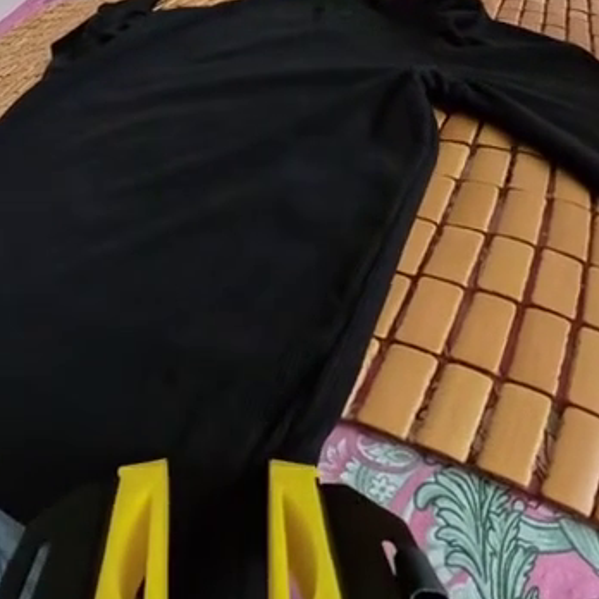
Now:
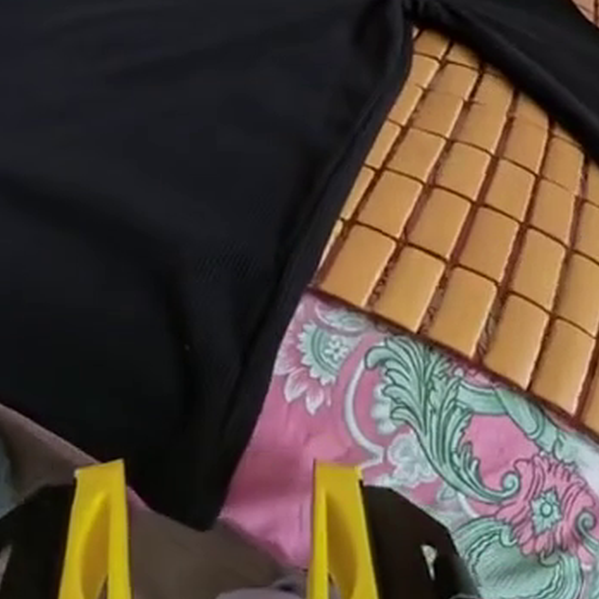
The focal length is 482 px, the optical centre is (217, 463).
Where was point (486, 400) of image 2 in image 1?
[550, 535]
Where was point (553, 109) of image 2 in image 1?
[594, 183]
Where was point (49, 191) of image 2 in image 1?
[79, 317]
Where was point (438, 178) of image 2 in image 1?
[478, 279]
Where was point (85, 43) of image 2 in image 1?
[115, 159]
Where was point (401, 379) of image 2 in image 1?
[456, 519]
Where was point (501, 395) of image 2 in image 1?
[566, 527]
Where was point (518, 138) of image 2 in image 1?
[561, 222]
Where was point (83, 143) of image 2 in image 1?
[112, 265]
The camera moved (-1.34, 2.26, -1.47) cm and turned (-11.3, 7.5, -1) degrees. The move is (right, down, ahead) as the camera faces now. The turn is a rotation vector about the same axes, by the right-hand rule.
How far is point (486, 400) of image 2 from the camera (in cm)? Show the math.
Same point in image 1: (550, 535)
Lens distortion: too large to triangulate
Estimated depth: about 18.6 cm
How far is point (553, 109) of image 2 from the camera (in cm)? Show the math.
Same point in image 1: (594, 183)
Lens distortion: too large to triangulate
Estimated depth: about 20.7 cm
